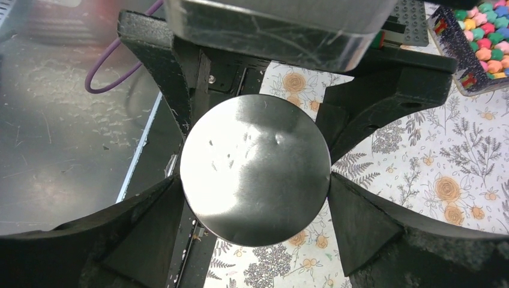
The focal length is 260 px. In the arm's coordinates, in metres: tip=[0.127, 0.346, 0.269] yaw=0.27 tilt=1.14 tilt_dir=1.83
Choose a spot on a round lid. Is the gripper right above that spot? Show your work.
Round lid: at (255, 161)
Going straight down, the gripper lands at: (255, 178)
Error right in the image ~ 0.000 m
Error up in the image ~ 0.007 m
Image right, in the arm's axes = (cos(yaw), sin(yaw)) = (cos(0.27), sin(0.27)) = (0.964, 0.267)
Image up, in the arm's axes = (-sin(yaw), cos(yaw)) = (-0.267, 0.964)
Move = error right * image right + error up * image up = 0.000 * (0.964, 0.267) + 0.007 * (-0.267, 0.964) = (-0.002, 0.007) m
Target = tip + move = (0.127, 0.346) + (-0.002, 0.007) = (0.125, 0.353) m
Length of the move = sqrt((-0.002)**2 + 0.007**2) = 0.007 m
Lined up (within 0.02 m)? 0.007 < 0.02, so yes
